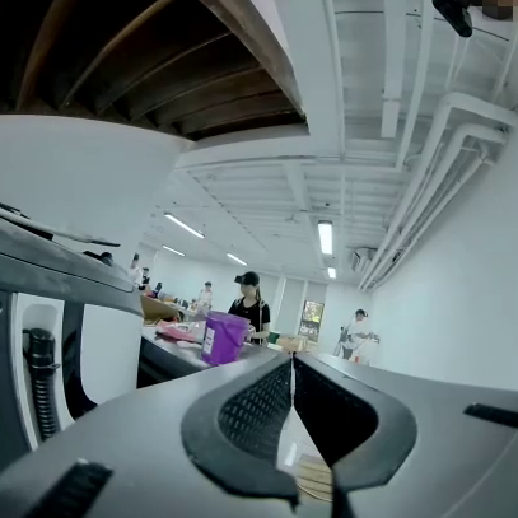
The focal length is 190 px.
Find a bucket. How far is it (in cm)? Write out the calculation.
Position in the image: (225, 335)
Edges: (204, 336), (242, 343)
Span in pixels = √((242 - 204)² + (343 - 336)²) = 39 px
Actual span ≈ 13.3 cm
Distance from the camera = focal length × actual span / span in pixels = 190 × 13.3 / 39 = 64.8 cm
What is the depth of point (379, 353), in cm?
348.5
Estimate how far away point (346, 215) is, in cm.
281.8
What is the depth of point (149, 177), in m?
1.486
